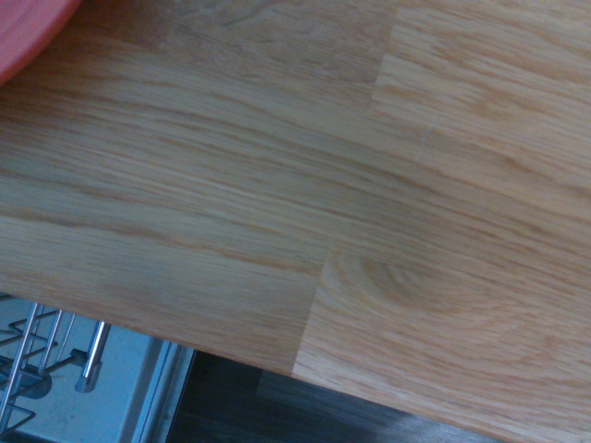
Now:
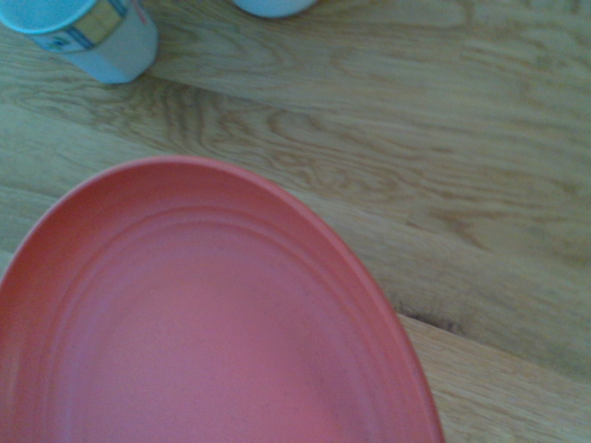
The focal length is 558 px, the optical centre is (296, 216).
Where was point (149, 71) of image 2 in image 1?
out of view
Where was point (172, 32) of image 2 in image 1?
out of view
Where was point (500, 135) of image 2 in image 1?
out of view
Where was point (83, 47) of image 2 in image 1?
out of view
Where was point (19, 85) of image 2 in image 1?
out of view
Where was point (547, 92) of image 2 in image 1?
out of view
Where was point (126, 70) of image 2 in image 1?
out of view
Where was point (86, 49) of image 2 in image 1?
out of view
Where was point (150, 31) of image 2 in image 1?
out of view
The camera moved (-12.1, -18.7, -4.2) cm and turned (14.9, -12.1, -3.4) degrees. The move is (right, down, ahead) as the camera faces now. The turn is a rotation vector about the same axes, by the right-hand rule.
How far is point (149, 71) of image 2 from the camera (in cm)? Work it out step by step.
Same point in image 1: out of view, so can't triangulate
Depth by eye ≈ 39.4 cm
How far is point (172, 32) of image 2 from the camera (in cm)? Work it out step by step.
Same point in image 1: out of view, so can't triangulate
Depth by eye ≈ 40.0 cm
